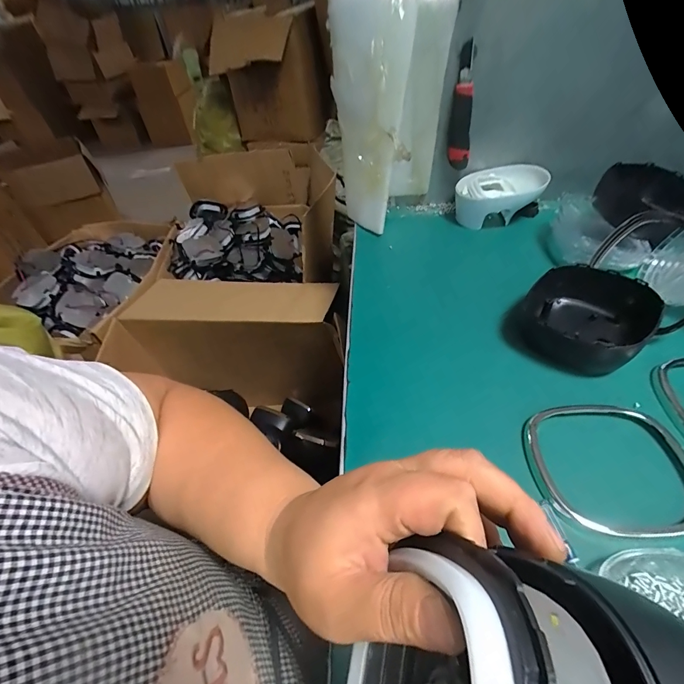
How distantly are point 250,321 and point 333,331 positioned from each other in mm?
231

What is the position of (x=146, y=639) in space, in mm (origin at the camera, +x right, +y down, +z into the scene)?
(-99, 151, 184)

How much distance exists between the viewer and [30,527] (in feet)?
0.56

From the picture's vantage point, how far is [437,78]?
62.2cm

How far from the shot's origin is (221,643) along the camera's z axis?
22.2 centimetres

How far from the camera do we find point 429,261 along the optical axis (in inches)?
27.71

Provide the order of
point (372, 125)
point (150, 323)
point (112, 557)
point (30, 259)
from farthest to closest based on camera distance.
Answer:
point (30, 259), point (150, 323), point (372, 125), point (112, 557)

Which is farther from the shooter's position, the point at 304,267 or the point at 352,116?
the point at 304,267

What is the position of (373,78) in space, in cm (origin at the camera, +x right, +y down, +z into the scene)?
(5.1, -43.1, 59.3)

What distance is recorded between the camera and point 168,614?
0.20m

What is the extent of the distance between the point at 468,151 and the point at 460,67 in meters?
0.14

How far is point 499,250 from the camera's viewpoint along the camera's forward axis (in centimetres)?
71.1

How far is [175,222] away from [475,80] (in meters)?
1.30

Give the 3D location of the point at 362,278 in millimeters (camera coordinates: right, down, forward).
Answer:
(39, -119, 680)

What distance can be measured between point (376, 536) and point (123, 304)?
4.240 ft

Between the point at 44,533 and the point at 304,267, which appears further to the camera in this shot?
the point at 304,267

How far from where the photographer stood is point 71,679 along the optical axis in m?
0.15

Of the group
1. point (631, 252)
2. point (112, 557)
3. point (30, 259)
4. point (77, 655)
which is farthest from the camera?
point (30, 259)

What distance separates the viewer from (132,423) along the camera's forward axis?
0.26 metres

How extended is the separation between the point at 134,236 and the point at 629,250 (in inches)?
64.84

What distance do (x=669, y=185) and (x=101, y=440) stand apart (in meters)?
0.89

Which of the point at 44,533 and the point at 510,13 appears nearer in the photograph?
the point at 44,533

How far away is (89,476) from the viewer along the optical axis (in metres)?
0.22
